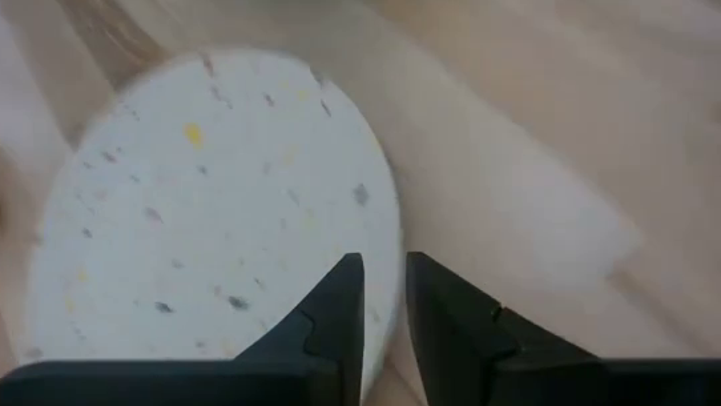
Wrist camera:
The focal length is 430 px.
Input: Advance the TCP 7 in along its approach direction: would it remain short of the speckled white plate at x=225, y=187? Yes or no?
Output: No.
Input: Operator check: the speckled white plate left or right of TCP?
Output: Left.
